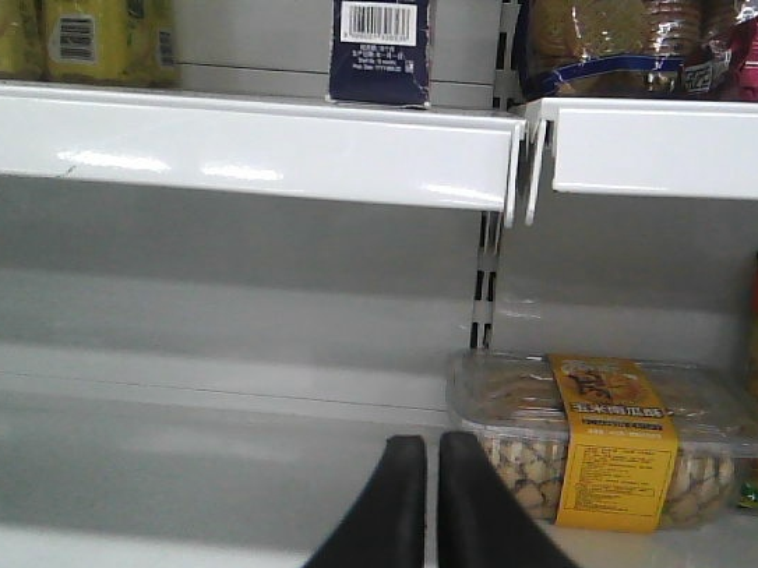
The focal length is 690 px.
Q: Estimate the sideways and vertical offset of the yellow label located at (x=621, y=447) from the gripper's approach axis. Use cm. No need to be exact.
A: 14 to the right and 18 down
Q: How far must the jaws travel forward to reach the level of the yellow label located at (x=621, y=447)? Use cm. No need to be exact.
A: 30
